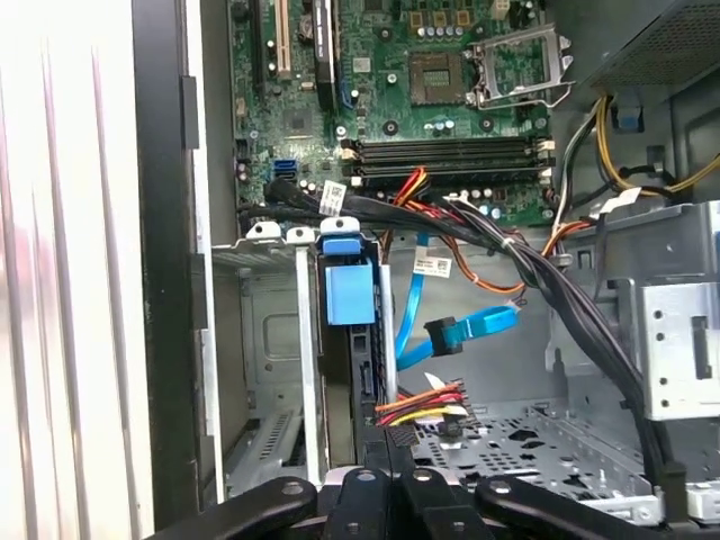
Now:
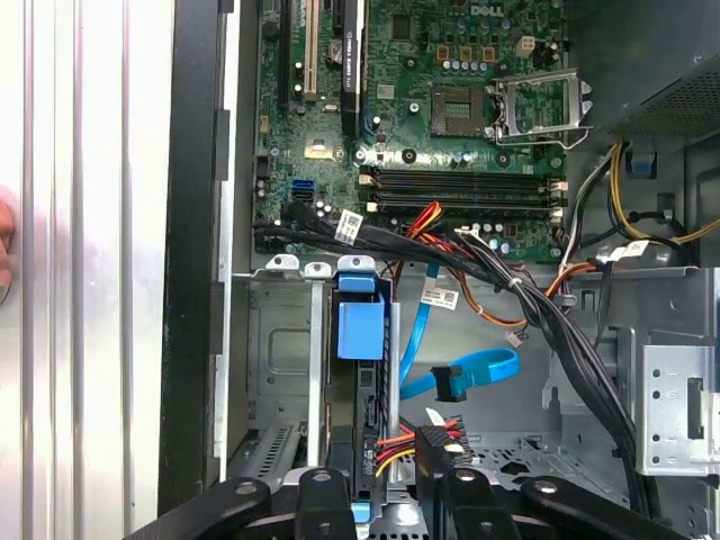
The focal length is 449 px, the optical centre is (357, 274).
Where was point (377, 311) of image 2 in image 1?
[365, 273]
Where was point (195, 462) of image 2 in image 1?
[187, 443]
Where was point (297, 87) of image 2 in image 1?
[271, 66]
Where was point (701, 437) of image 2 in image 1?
[709, 376]
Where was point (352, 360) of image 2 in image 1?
[344, 326]
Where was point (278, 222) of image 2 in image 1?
[262, 204]
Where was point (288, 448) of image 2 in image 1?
[289, 432]
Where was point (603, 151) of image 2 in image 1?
[588, 108]
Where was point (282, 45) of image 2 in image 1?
[253, 25]
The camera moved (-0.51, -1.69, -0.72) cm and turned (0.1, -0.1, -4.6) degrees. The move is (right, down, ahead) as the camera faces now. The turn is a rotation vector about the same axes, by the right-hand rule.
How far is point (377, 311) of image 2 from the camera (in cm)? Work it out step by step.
Match in image 1: (365, 273)
Lens distortion: small
Without the rotation = (365, 273) rotated by (-0.1, 0.1, 4.6) degrees = (366, 274)
Disparity in y = 274 - 311 = -37 px
Pixels from centre = 274 - 274 = 0 px
Depth = (focal length * move down - pixels from centre * move ahead) / disparity = (449 * (-1.69) - 0 * (-0.72)) / (-37) = (-758.81 - 0) / (-37) = -758.81 / (-37) = 20.5 cm
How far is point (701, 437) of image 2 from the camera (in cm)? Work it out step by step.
Match in image 1: (709, 376)
Lens distortion: small
Without the rotation = (709, 376) rotated by (-0.1, 0.1, 4.6) degrees = (701, 405)
Disparity in y = 405 - 437 = -32 px
Pixels from centre = 405 - 274 = 131 px
Depth = (focal length * move down - pixels from centre * move ahead) / disparity = (449 * (-1.69) - 131 * (-0.72)) / (-32) = (-758.81 - (-94.32)) / (-32) = -664.49 / (-32) = 20.8 cm
